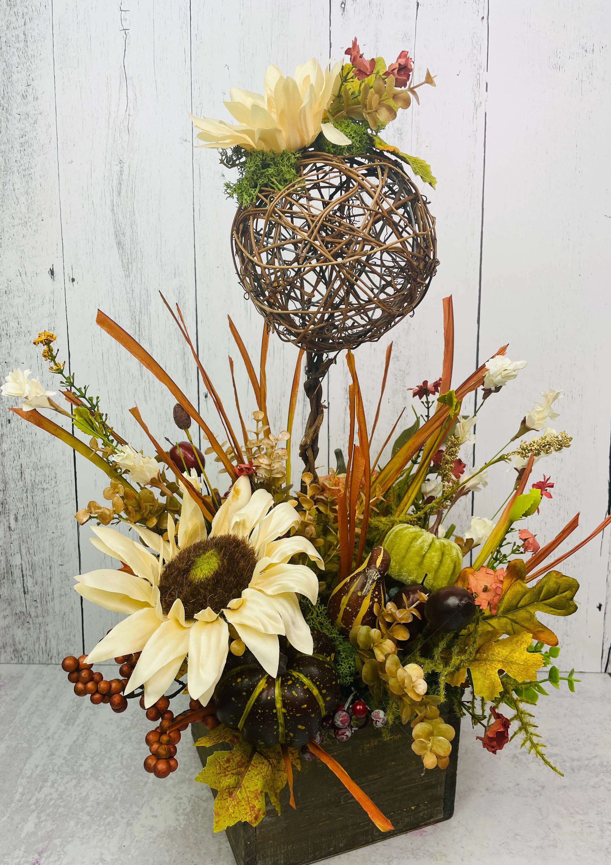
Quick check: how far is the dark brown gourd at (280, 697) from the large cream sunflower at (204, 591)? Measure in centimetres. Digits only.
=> 9.2
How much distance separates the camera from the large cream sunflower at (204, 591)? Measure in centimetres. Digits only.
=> 58.1
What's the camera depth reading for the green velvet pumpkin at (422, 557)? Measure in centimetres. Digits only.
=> 63.2
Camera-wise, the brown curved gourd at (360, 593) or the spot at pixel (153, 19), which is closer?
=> brown curved gourd at (360, 593)
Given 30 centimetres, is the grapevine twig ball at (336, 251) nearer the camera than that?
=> No.
